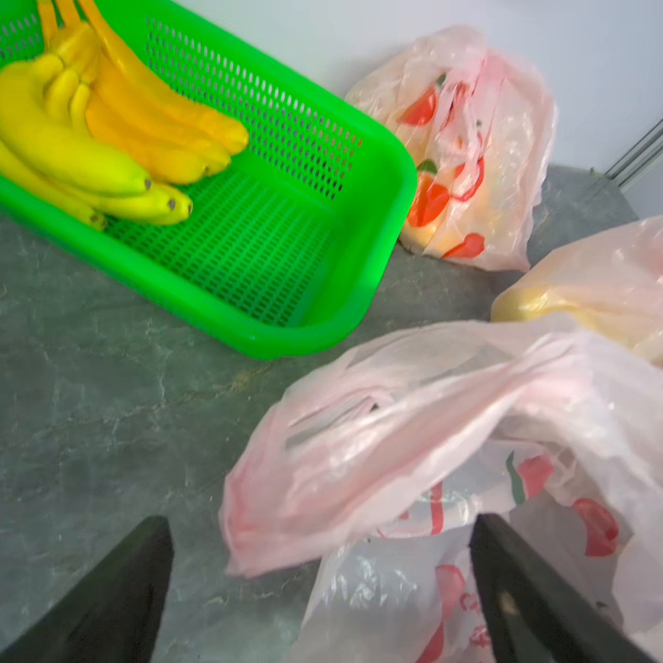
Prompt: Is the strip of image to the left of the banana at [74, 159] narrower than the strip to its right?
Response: Yes

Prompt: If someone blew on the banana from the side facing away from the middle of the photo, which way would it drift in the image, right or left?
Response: Right

